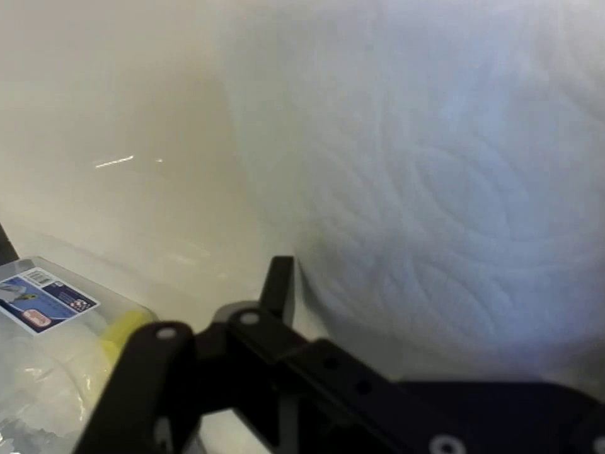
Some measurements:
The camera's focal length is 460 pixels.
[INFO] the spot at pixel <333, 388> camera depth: 8 centimetres
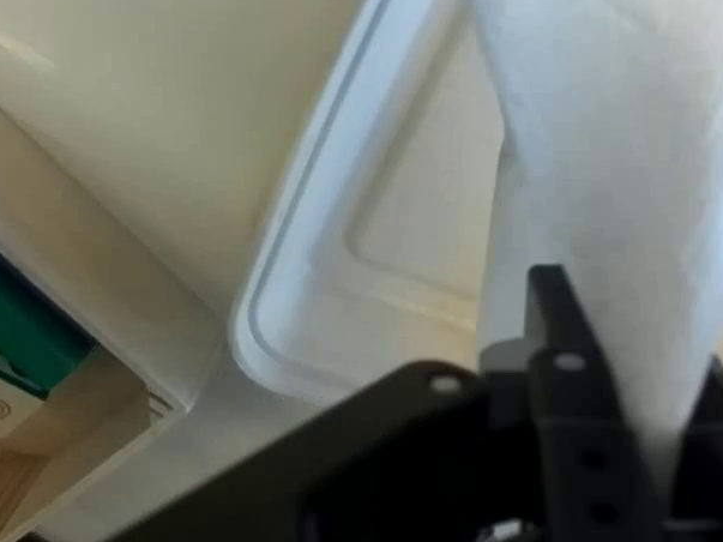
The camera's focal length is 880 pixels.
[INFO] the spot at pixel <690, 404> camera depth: 12 centimetres
